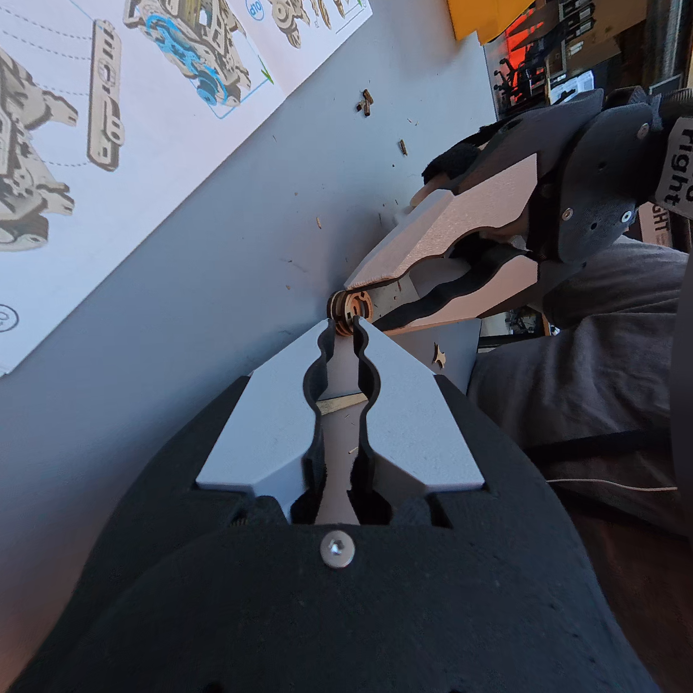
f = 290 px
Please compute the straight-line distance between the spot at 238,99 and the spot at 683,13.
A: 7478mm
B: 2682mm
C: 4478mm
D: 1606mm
A
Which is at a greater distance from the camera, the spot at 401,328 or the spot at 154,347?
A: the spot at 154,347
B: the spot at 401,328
B
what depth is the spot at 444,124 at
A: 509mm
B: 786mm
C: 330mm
C
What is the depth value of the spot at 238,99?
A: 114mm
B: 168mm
A
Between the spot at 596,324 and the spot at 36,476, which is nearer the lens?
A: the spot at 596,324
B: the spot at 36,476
B
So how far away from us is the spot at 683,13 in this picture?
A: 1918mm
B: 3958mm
B
